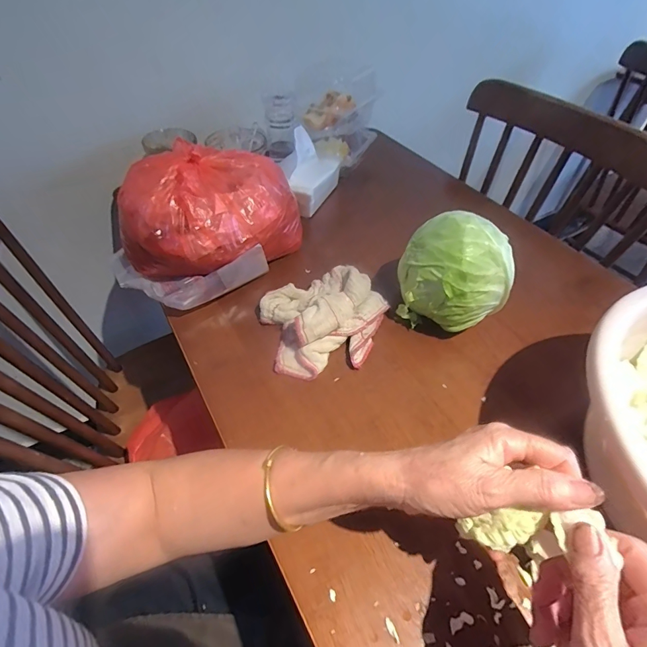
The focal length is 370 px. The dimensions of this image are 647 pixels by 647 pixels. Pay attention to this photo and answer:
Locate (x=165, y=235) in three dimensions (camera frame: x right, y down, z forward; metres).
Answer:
(-0.197, -0.110, 0.467)

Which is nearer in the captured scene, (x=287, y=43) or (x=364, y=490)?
(x=364, y=490)

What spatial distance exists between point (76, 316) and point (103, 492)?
1.869 feet

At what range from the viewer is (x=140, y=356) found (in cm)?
84.8

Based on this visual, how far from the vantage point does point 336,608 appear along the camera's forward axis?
0.29 m

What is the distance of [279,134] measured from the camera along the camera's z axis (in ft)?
2.31

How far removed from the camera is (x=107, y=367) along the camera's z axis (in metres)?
0.80

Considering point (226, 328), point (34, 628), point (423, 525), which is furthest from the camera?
point (226, 328)

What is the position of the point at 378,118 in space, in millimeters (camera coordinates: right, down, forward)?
(127, -477, 871)

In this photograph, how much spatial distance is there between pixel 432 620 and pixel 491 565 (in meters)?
0.07

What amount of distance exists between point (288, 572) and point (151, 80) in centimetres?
58.8

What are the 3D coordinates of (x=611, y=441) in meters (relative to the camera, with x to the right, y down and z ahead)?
(0.202, 0.083, 0.262)

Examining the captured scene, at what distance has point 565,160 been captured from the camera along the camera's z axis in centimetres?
69.8

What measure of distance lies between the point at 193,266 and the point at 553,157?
69.9 cm

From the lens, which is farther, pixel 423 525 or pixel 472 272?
pixel 472 272

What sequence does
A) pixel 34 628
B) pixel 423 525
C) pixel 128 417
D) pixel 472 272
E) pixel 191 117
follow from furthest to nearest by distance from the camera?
pixel 128 417, pixel 191 117, pixel 472 272, pixel 423 525, pixel 34 628

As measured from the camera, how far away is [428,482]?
9.21 inches

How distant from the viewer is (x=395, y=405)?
1.345ft

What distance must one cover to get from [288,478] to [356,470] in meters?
0.05

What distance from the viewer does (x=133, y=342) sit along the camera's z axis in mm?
912

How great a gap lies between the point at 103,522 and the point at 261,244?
0.35m

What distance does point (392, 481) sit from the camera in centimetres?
24.5

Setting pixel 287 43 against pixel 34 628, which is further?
pixel 287 43
